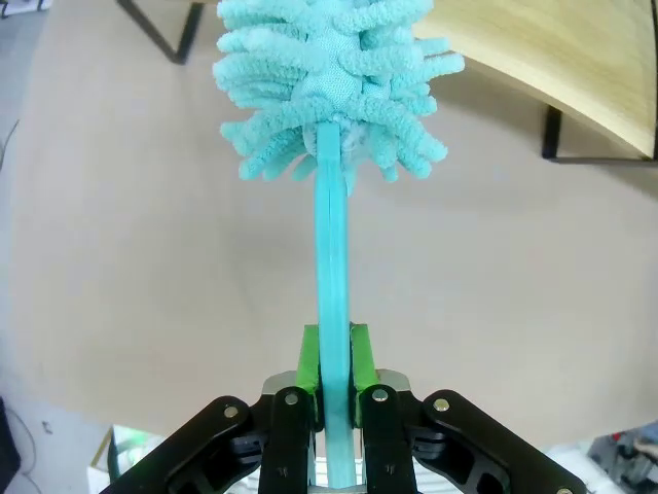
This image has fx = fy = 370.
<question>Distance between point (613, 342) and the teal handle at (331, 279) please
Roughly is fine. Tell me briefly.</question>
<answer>Estimated: 652mm.</answer>
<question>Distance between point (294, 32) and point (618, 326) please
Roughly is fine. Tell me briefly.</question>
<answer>Estimated: 684mm.</answer>
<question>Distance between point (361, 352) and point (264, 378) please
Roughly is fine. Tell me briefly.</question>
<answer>Estimated: 266mm.</answer>
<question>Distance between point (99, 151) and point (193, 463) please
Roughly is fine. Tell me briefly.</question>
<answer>Estimated: 309mm.</answer>
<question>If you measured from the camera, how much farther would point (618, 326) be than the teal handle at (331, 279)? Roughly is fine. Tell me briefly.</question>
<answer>About 376mm further away.</answer>
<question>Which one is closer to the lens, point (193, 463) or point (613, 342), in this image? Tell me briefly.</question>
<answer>Point (193, 463) is closest.</answer>
